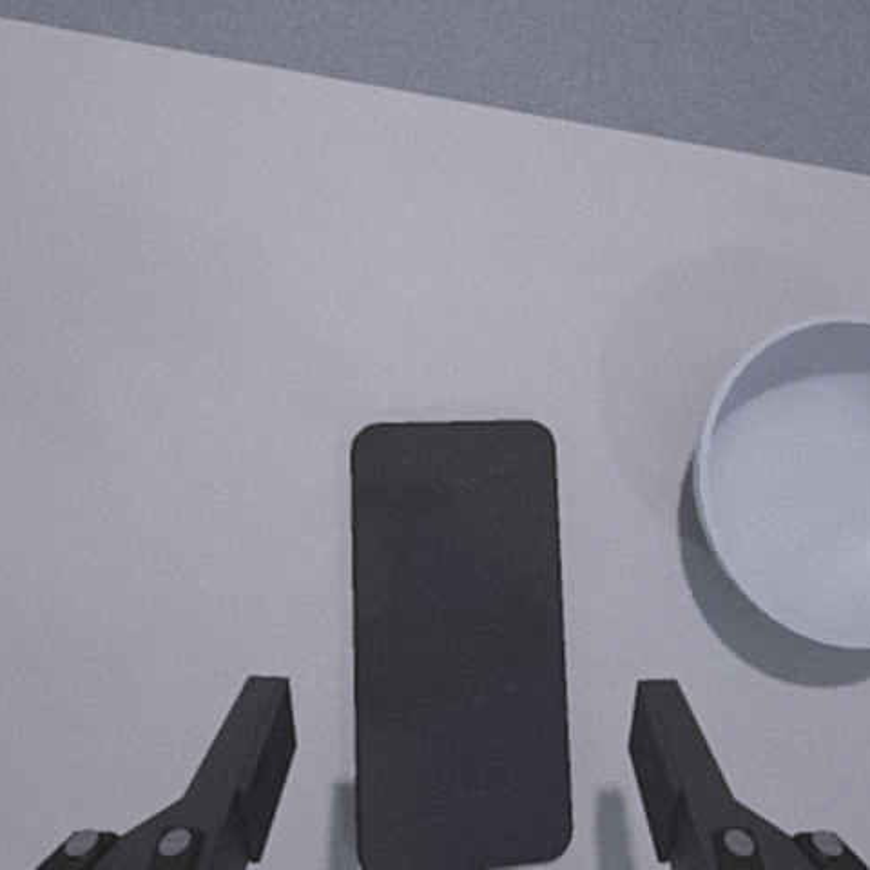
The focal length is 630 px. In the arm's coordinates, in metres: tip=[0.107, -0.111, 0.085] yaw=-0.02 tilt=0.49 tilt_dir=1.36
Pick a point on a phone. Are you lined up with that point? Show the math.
Phone: at (459, 646)
Where the gripper would land: (444, 639)
Error right in the image ≈ 0.005 m
Error up in the image ≈ -0.002 m
Image right, in the arm's axes = (cos(yaw), sin(yaw)) = (cos(-0.02), sin(-0.02)) = (1.000, -0.020)
Image up, in the arm's axes = (-sin(yaw), cos(yaw)) = (0.020, 1.000)
Move = error right × image right + error up × image up = 0.005 × (1.000, -0.020) + (-0.002) × (0.020, 1.000) = (0.005, -0.002) m
Target = tip + move = (0.107, -0.111) + (0.005, -0.002) = (0.112, -0.113) m
Length of the move = √(0.005² + (-0.002)²) = 0.005 m
Lined up (within 0.02 m)? 0.005 < 0.02, so yes
